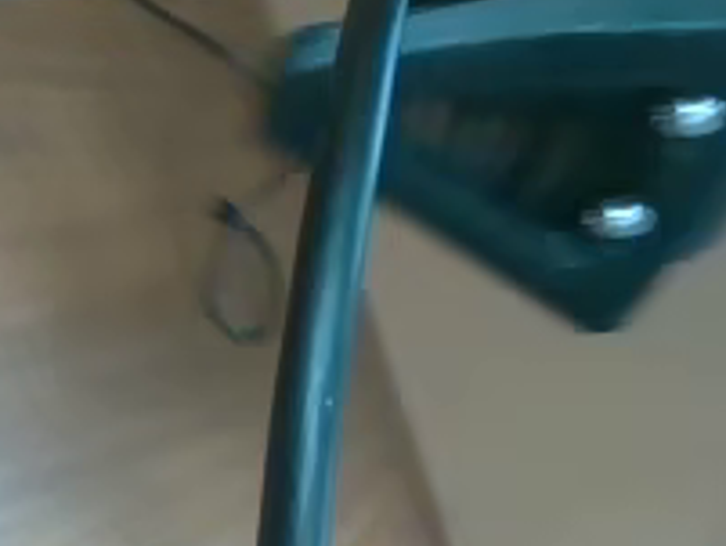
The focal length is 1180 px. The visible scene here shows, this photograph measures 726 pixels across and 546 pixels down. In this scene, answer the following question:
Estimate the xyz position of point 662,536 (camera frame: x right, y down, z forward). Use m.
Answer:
(0.244, 0.217, 0.987)

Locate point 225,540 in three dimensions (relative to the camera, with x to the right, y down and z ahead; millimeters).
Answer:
(-91, 174, 765)

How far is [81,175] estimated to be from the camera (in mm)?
735

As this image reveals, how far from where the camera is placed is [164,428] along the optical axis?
739 millimetres

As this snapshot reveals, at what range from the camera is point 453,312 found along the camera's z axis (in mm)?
1031

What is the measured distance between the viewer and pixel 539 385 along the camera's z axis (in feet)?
3.309

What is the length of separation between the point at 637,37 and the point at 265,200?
2.588 ft

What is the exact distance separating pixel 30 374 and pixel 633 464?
1.778 ft

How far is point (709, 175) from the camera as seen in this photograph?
0.182m

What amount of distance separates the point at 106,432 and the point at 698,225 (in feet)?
1.805

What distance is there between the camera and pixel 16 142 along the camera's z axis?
2.264 feet

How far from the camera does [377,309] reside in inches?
41.70

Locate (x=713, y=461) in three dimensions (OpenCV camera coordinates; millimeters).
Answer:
(278, 150, 959)

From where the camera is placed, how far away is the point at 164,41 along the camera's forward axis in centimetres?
87.3

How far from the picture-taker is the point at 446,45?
6.18 inches

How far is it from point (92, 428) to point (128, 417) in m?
0.033

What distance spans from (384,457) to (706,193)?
83.3 centimetres
